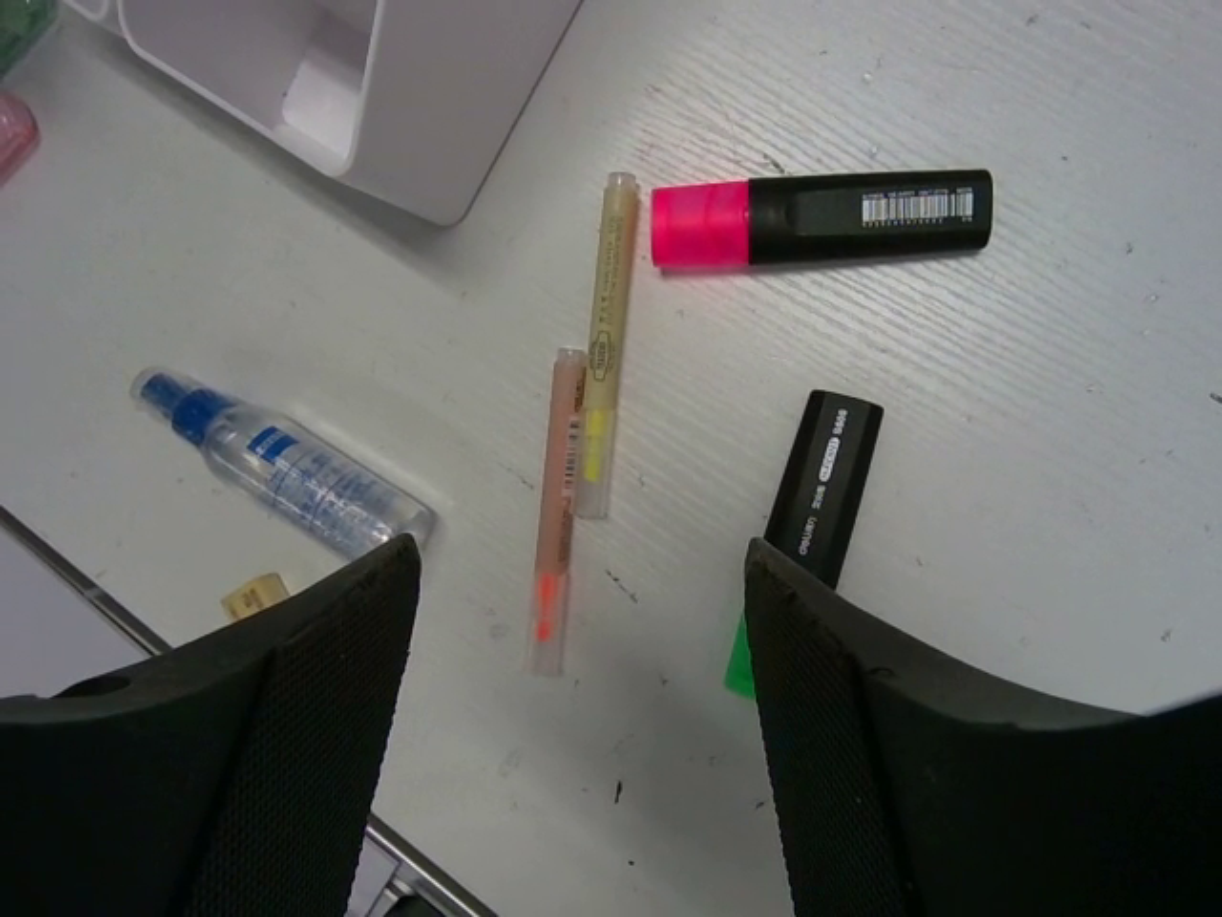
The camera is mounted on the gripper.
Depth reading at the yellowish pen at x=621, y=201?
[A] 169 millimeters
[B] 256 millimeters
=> [B] 256 millimeters
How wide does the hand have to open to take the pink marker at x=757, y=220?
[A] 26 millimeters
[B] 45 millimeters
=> [A] 26 millimeters
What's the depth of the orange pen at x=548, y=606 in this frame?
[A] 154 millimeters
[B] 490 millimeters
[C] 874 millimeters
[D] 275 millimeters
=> [D] 275 millimeters
